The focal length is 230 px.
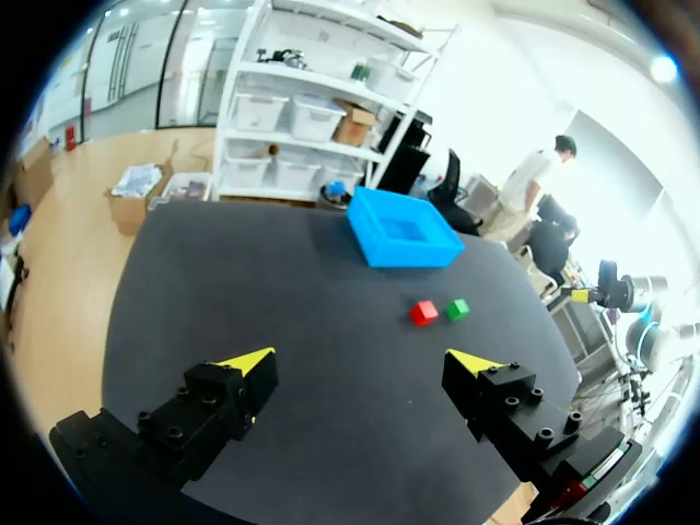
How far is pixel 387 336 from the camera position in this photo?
334 millimetres

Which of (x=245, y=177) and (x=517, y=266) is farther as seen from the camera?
(x=245, y=177)

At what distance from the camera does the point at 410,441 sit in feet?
0.77

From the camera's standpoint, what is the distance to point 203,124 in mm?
2041

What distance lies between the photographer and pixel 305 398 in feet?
0.74

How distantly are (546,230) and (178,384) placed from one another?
7.311ft

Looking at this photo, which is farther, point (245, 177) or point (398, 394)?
point (245, 177)

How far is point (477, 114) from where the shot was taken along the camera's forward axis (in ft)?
5.86

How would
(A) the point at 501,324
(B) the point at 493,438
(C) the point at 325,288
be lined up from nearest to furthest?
(B) the point at 493,438 < (C) the point at 325,288 < (A) the point at 501,324

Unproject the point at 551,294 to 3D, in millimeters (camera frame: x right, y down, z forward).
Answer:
(1900, 267, 1690)

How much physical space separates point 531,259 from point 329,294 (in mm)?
1798

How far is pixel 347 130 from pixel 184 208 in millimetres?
1226

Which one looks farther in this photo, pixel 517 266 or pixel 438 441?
pixel 517 266

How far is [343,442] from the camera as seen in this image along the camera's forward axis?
20.5cm

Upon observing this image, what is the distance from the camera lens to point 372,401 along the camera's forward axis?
0.832 ft

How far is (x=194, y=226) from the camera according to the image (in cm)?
30.4

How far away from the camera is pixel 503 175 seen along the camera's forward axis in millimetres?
2426

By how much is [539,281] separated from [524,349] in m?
1.43

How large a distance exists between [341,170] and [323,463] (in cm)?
168.9

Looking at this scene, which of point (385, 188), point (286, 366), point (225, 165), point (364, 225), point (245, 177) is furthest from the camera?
point (385, 188)

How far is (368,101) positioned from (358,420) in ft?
6.49

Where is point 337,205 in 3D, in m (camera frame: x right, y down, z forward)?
(-0.145, -0.407, 1.457)

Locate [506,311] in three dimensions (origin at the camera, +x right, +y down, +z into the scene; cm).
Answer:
(40.3, 11.9, 53.3)
